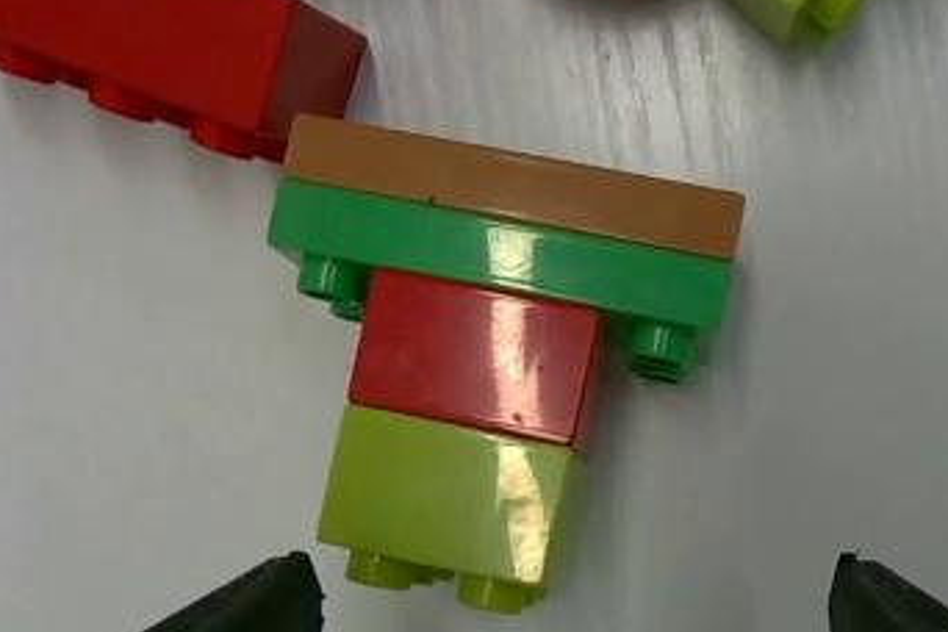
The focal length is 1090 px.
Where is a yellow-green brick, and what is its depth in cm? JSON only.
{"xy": [433, 503], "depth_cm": 14.6}
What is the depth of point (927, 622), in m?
0.118
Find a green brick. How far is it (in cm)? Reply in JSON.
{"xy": [661, 295], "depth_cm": 14.4}
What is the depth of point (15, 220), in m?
0.186
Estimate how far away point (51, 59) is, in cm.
15.2
